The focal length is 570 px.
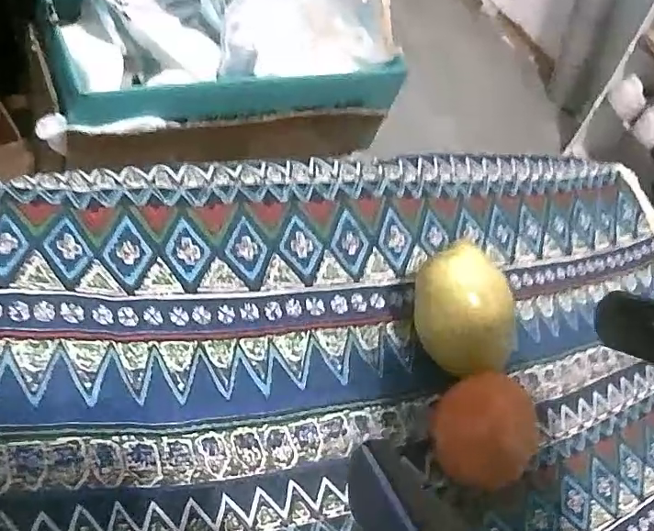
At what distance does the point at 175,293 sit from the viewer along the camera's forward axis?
0.304 metres

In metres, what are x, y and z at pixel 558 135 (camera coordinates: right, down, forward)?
(0.639, -0.342, 1.398)

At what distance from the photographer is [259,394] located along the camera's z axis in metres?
0.292

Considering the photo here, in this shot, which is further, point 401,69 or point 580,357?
point 401,69

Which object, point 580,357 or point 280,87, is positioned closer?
point 580,357

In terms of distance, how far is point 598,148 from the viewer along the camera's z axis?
4.133 feet

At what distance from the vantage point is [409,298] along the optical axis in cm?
37.2

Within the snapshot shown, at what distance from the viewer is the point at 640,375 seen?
40.8 cm

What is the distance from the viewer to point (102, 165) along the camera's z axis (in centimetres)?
47.2

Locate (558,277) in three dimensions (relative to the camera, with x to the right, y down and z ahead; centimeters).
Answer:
(19.5, 0.7, 44.2)

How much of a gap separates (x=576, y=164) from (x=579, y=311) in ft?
0.519

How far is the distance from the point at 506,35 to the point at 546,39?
0.469ft

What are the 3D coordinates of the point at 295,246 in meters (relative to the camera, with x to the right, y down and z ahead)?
(-0.020, -0.012, 0.354)

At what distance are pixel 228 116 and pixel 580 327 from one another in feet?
1.159

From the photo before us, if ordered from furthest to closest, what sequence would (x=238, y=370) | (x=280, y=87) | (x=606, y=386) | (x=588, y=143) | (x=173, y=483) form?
(x=588, y=143) → (x=280, y=87) → (x=606, y=386) → (x=238, y=370) → (x=173, y=483)

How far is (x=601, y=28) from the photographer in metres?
1.308

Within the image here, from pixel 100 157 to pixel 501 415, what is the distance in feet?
1.263

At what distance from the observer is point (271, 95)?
502 mm

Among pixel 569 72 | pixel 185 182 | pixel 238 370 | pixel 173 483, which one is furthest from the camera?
pixel 569 72

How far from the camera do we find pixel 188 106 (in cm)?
46.7

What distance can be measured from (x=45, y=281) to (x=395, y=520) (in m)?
0.235

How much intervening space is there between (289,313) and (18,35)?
0.440 m
